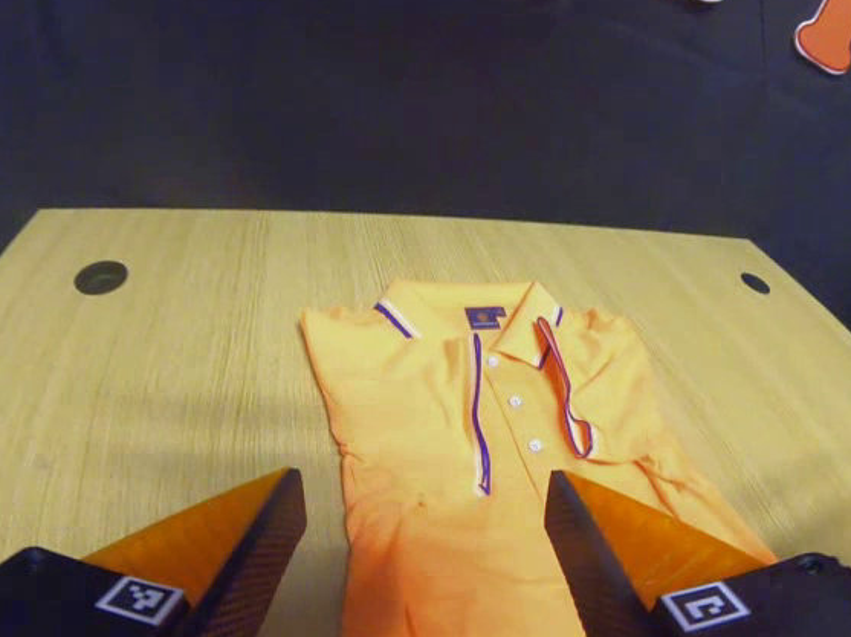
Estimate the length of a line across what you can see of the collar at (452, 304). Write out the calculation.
True size ~ 13.5 cm
Edge pixels: (389, 290), (535, 324)
Size in pixels = sqrt((535 - 389)**2 + (324 - 290)**2) = 150 px
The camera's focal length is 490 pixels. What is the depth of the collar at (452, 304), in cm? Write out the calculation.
Depth = focal length * true size / size in pixels = 490 * 13.5 / 150 = 44.1 cm
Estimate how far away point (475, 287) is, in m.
0.46
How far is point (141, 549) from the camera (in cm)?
8.5
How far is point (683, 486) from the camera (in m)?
0.29
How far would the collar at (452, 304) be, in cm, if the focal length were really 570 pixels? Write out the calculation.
Depth = focal length * true size / size in pixels = 570 * 13.5 / 150 = 51.3 cm
